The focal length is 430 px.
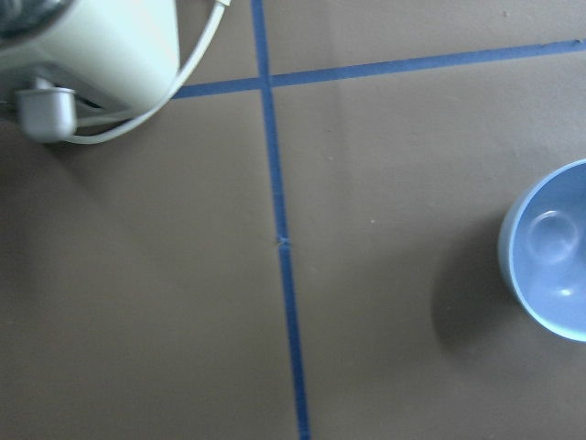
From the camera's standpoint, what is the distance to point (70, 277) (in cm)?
33.9

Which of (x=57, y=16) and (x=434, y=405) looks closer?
(x=57, y=16)

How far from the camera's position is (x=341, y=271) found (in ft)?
1.13

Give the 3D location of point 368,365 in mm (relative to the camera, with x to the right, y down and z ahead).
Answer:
(61, 116, 346)

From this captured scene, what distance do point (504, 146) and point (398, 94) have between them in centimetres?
9.4

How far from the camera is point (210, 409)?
345mm

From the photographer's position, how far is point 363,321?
345mm

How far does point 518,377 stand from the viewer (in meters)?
0.35

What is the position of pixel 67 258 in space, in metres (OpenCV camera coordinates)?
(-0.180, 0.028, 0.339)

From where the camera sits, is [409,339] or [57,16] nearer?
[57,16]

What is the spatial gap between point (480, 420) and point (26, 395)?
1.213 feet

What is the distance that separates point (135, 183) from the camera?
338 millimetres

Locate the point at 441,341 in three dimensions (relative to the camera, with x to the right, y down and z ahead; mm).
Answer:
(121, 97, 347)

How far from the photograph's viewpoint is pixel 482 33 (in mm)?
339

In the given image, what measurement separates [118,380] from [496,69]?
393 mm

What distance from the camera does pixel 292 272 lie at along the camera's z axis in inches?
13.50

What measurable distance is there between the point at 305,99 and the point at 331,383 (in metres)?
0.23

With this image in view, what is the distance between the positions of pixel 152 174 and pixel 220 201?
0.06 meters

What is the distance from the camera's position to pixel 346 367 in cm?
34.6

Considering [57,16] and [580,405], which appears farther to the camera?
[580,405]

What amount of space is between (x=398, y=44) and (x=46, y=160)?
11.57 inches
